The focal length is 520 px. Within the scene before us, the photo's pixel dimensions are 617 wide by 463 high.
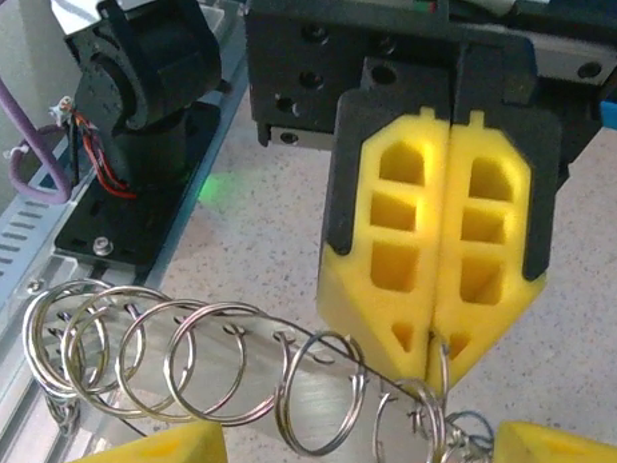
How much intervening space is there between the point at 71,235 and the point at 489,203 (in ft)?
1.147

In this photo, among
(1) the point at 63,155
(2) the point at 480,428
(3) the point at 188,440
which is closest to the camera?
(3) the point at 188,440

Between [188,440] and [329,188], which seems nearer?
[188,440]

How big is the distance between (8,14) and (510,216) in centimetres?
62.6

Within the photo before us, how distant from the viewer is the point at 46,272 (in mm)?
380

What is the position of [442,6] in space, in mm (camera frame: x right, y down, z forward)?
(33, -56, 129)

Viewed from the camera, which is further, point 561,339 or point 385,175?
point 561,339

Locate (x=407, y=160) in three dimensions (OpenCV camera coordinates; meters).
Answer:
(0.023, -0.016, 0.121)

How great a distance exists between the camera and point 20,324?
0.354 meters

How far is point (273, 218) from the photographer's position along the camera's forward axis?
44.1 cm

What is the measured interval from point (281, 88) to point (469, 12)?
5.3 cm

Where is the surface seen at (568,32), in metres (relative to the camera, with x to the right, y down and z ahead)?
(0.068, -0.052, 0.133)

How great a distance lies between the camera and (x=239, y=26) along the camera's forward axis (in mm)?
628

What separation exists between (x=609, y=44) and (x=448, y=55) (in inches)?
1.83

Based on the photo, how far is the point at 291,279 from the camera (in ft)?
1.323

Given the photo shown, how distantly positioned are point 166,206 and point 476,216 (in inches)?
13.46

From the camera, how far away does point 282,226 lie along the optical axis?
437 mm

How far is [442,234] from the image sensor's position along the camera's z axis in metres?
0.114

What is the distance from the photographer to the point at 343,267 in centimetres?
11.3

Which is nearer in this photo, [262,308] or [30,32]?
[262,308]

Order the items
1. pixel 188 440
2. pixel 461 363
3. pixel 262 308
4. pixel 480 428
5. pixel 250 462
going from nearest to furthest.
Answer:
pixel 188 440
pixel 461 363
pixel 250 462
pixel 480 428
pixel 262 308

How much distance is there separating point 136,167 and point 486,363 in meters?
0.299

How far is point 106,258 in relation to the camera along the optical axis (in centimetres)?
38.5
